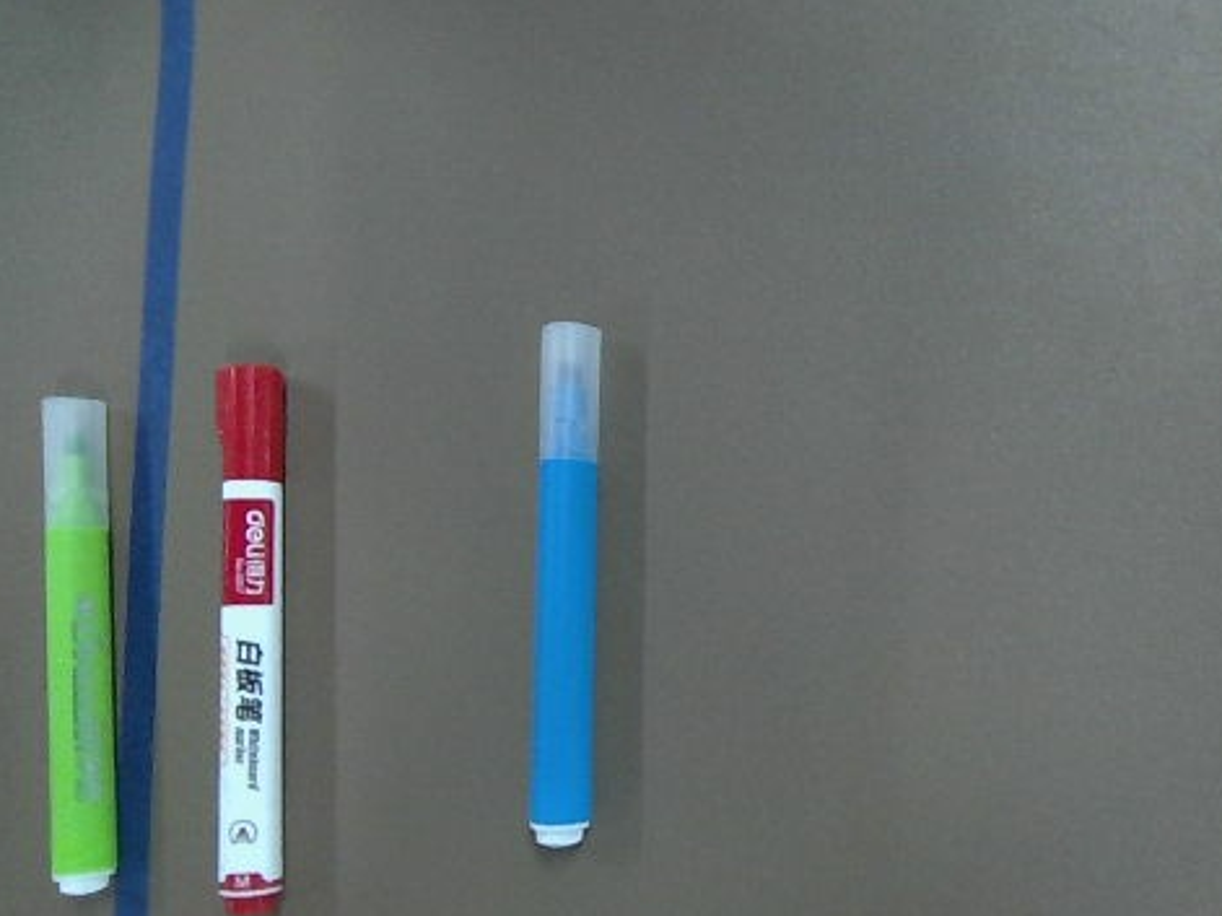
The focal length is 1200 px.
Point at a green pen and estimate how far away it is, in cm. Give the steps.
Position in the image: (73, 421)
Endpoints: (74, 397), (84, 893)
Size in pixels = √((84 − 74)² + (893 − 397)²) = 496 px
Physical size ≈ 13.3 cm
Distance from the camera = focal length × physical size / size in pixels = 1200 × 13.3 / 496 = 32.2 cm
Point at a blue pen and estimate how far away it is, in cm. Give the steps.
Position in the image: (569, 395)
Endpoints: (559, 847), (573, 323)
Size in pixels = √((573 − 559)² + (847 − 323)²) = 524 px
Physical size ≈ 13.4 cm
Distance from the camera = focal length × physical size / size in pixels = 1200 × 13.4 / 524 = 30.7 cm
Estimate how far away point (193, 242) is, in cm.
33.4
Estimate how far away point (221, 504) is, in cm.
33.0
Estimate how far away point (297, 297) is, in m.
0.329
